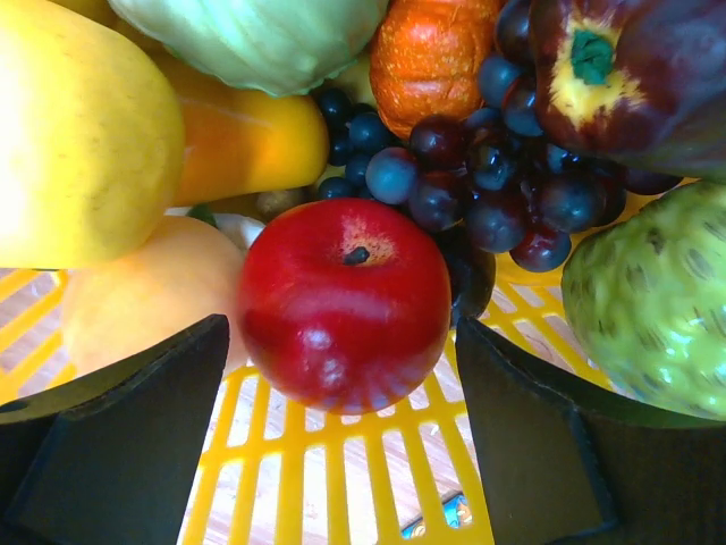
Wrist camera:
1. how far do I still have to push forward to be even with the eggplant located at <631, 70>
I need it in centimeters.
0.6 centimeters.
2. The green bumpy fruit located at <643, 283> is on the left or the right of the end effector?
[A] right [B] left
A
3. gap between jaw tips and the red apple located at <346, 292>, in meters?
0.017 meters.
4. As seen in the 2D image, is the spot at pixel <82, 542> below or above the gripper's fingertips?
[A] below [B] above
A
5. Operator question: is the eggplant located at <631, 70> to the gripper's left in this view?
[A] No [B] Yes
A
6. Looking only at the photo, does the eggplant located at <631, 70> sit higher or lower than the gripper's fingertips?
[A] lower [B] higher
B
